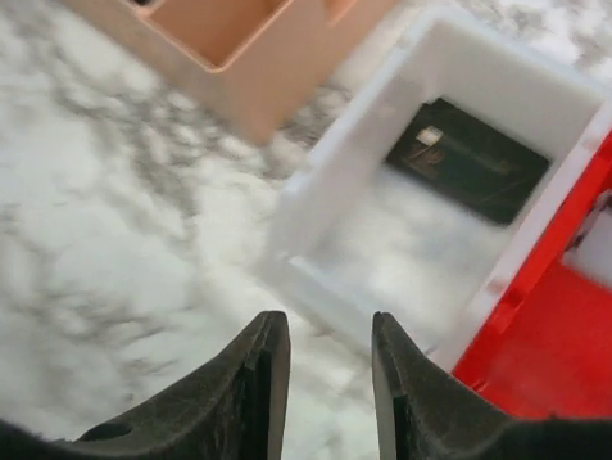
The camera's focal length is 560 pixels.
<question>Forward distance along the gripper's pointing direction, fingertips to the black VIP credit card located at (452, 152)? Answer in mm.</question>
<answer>194 mm</answer>
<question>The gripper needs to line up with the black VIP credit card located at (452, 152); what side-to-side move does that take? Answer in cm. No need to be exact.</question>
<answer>right: 7 cm</answer>
